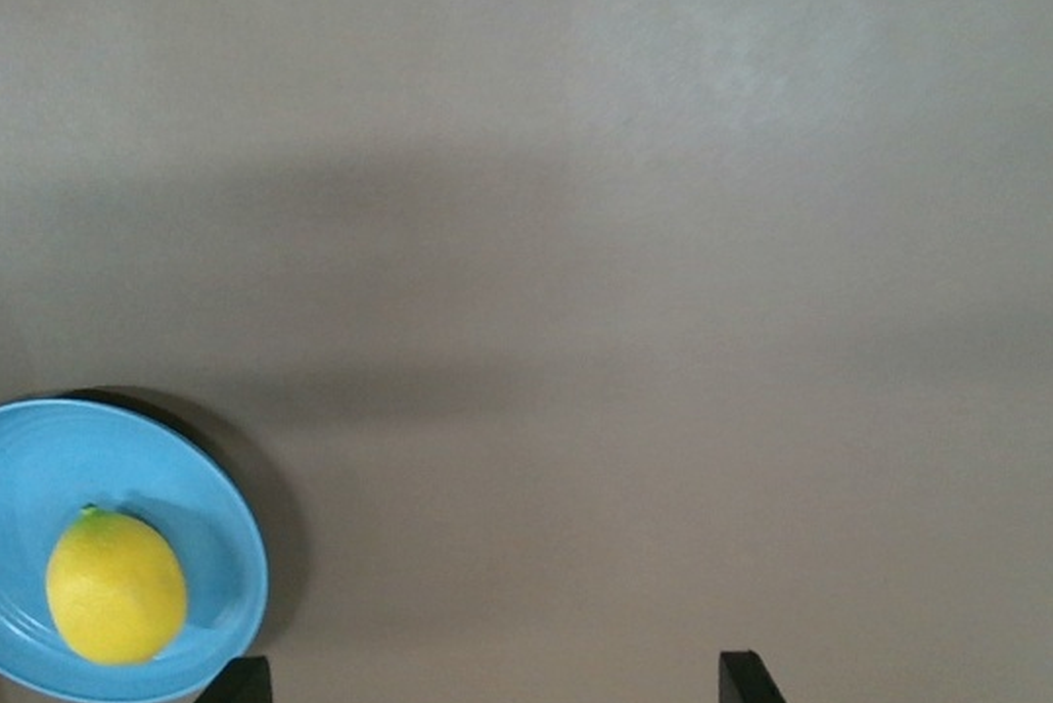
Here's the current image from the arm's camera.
Suppose the lemon at (116, 584) gets bumped leftward in the photo. Does that move it toward the centre? Answer: no
After a quarter turn to the right, which edge would the blue plate at (10, 476) be closer to, the top or bottom? Answer: top
The blue plate at (10, 476) would end up on which side, left or right, if the picture were turned through 360°? Answer: left
